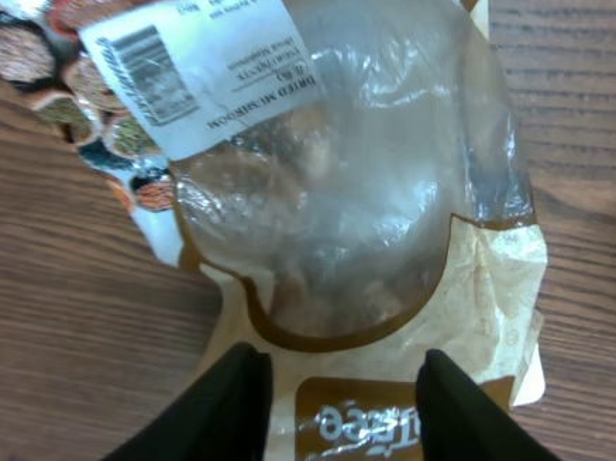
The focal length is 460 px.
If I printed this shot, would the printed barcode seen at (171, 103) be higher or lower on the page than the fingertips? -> higher
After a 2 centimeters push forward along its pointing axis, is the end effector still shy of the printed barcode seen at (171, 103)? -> yes
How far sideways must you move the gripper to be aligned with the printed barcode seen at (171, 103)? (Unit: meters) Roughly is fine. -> 0.05 meters to the left
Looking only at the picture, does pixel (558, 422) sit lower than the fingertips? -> yes
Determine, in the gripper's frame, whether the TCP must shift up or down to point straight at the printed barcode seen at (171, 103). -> up
